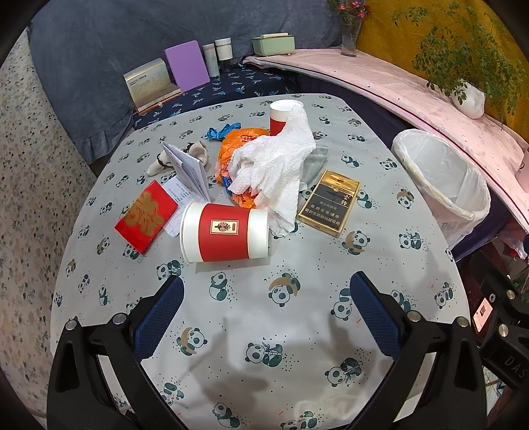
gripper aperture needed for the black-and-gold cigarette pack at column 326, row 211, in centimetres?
5.5 cm wide.

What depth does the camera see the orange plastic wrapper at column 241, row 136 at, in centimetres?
It's about 32.9 cm away.

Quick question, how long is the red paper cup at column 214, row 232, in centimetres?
I'd say 8.8 cm.

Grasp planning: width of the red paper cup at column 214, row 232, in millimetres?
About 57 mm, judging by the image.

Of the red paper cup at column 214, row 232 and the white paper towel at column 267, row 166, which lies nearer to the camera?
the red paper cup

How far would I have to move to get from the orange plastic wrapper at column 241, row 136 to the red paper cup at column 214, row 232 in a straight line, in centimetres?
Roughly 20.3 cm.

